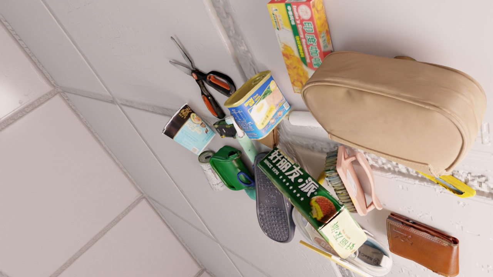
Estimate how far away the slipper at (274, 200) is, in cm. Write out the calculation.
Edge pixels: (268, 152), (277, 241)
Physical size parallel to the image plane ~ 22.8 cm
Apparent size = sqrt((277 - 268)**2 + (241 - 152)**2) = 89 px
Focal length ~ 350 px
Distance from the camera = focal length * physical size / apparent size = 350 * 22.8 / 89 = 89.7 cm
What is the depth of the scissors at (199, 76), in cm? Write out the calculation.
Edge pixels: (170, 37), (223, 118)
Physical size parallel to the image plane ~ 22.4 cm
Apparent size = sqrt((223 - 170)**2 + (118 - 37)**2) = 97 px
Distance from the camera = focal length * physical size / apparent size = 350 * 22.4 / 97 = 80.8 cm
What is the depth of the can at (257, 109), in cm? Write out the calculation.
Edge pixels: (236, 122), (279, 88)
Physical size parallel to the image plane ~ 9.9 cm
Apparent size = sqrt((279 - 236)**2 + (122 - 88)**2) = 55 px
Distance from the camera = focal length * physical size / apparent size = 350 * 9.9 / 55 = 63.0 cm
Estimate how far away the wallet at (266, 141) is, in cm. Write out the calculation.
Edge pixels: (231, 116), (278, 144)
Physical size parallel to the image plane ~ 12.0 cm
Apparent size = sqrt((278 - 231)**2 + (144 - 116)**2) = 55 px
Distance from the camera = focal length * physical size / apparent size = 350 * 12.0 / 55 = 76.4 cm
